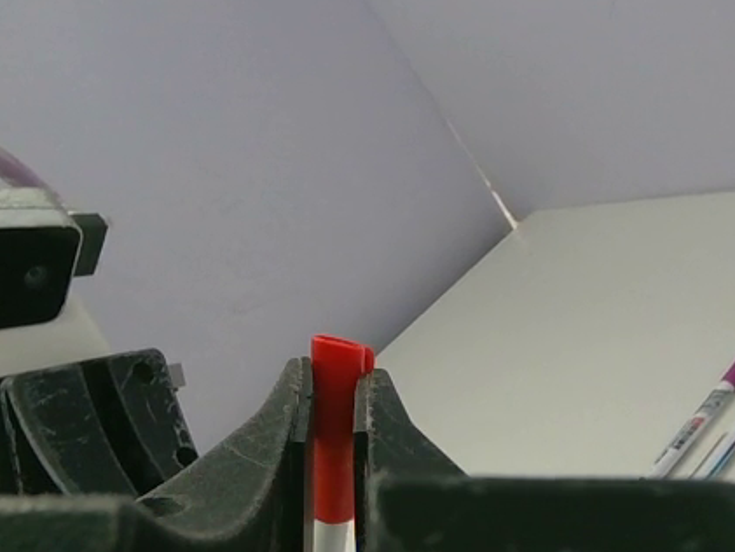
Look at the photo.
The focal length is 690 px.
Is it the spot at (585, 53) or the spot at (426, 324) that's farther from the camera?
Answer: The spot at (426, 324).
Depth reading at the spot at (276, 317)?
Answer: 847 millimeters.
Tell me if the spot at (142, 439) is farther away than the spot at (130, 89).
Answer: Nope.
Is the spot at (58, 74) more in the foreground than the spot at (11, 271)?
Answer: Nope.
